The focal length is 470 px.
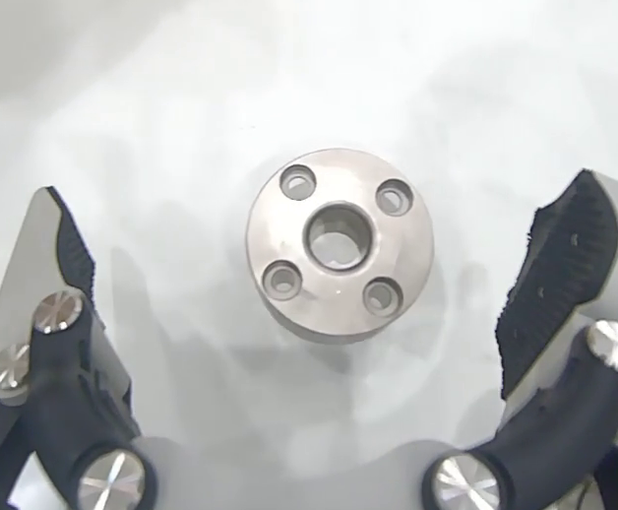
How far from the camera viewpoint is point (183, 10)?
17.5 centimetres

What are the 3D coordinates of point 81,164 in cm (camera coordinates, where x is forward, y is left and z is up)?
(16.9, 8.6, 3.2)

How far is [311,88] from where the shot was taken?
171 mm

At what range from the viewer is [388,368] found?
0.531 feet

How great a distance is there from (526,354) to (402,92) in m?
0.113

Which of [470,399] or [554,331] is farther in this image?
[470,399]

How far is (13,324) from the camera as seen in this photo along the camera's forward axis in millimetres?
88

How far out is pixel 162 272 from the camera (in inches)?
6.50

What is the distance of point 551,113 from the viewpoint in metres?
0.170

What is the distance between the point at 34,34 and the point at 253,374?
0.156m

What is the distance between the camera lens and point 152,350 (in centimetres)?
16.3

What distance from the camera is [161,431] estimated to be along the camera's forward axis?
0.160 m

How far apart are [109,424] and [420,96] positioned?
0.145 metres

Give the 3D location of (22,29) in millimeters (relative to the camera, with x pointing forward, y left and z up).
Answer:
(175, 118, 89)

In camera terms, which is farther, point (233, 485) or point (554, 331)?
point (554, 331)

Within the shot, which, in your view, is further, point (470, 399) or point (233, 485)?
point (470, 399)

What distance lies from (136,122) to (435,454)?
15.2 centimetres
